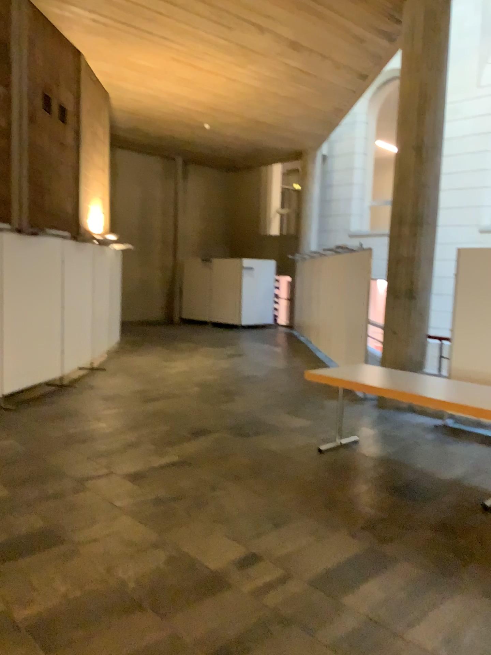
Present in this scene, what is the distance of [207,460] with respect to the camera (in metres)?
4.54

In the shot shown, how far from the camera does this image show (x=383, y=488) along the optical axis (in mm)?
4141

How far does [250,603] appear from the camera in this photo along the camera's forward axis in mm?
2639

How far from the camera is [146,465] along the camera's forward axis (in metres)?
4.38

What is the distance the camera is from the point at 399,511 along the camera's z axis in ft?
12.3

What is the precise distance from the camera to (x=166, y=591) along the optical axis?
2713 mm

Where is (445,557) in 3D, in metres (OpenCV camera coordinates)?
(1.16, 1.37, 3.15)

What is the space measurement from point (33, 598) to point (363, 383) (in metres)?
2.92

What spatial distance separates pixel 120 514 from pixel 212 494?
68 cm

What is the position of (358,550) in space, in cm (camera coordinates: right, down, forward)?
(67, 135, 320)

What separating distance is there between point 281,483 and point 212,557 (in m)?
1.20

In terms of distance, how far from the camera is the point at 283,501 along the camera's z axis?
3822mm

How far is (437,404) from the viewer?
4043 millimetres

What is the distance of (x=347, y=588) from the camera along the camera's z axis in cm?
280

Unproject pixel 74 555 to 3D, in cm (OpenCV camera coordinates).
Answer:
(-94, 130, 302)

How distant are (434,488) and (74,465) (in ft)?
9.27
